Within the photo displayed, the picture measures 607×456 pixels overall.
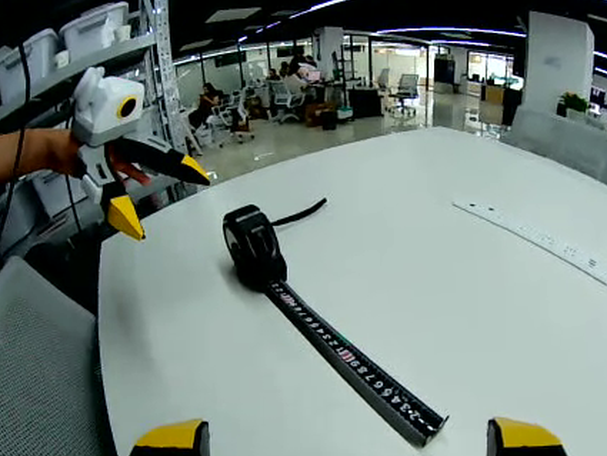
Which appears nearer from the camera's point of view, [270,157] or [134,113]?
[134,113]

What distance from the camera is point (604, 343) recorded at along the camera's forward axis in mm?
185

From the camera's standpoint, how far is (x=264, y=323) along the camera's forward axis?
30.2 centimetres

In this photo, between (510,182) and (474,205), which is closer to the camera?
(474,205)

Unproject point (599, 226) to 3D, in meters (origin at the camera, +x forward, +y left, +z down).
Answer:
(0.380, -0.566, -0.037)

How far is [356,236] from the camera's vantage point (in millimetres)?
422

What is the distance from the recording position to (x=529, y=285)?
0.942 feet

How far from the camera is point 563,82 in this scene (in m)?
3.054

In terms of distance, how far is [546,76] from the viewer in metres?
3.285

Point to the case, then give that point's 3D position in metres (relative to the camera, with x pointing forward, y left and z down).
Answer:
[253,243], at (0.327, 0.055, 0.016)

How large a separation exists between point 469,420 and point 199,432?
0.201 meters

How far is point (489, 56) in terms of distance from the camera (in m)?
4.561

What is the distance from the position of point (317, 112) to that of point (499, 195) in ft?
14.771

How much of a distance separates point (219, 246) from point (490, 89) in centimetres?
620.6

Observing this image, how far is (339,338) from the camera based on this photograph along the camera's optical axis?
262 mm

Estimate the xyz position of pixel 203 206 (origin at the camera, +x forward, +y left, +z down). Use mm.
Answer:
(605, 208, -49)

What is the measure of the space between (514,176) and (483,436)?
0.637 meters

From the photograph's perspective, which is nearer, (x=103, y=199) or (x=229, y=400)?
(x=229, y=400)
